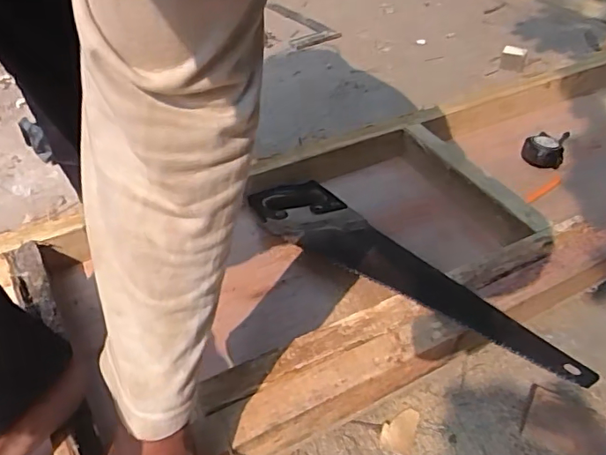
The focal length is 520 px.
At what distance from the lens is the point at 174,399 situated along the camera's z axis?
347mm

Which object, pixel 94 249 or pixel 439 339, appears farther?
pixel 439 339

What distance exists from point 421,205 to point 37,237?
1.809ft

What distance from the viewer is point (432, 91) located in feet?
4.19

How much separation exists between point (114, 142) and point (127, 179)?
0.066ft

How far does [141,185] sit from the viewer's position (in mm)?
280

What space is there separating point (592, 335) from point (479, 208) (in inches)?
8.91

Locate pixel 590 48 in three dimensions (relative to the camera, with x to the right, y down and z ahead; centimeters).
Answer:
(73.3, -45.4, 133.8)

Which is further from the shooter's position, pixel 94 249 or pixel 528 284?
pixel 528 284

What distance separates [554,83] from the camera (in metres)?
1.01

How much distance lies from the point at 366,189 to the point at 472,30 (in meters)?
0.85

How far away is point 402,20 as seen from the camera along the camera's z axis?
148.7 centimetres

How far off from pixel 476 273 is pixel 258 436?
1.071 feet

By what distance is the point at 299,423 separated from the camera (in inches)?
19.33

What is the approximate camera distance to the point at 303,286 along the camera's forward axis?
2.238 ft

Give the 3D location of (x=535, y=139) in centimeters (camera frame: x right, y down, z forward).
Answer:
(38.6, -14.4, 86.4)

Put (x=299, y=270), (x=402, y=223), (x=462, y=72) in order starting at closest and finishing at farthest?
(x=299, y=270)
(x=402, y=223)
(x=462, y=72)

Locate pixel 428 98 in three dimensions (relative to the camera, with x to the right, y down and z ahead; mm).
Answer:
(302, -308, 1262)

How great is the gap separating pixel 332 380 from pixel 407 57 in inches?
43.07

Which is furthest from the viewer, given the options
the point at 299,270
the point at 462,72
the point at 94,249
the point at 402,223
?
the point at 462,72

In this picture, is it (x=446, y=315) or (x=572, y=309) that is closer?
(x=446, y=315)

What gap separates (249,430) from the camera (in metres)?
0.47

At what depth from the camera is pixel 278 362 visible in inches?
20.59
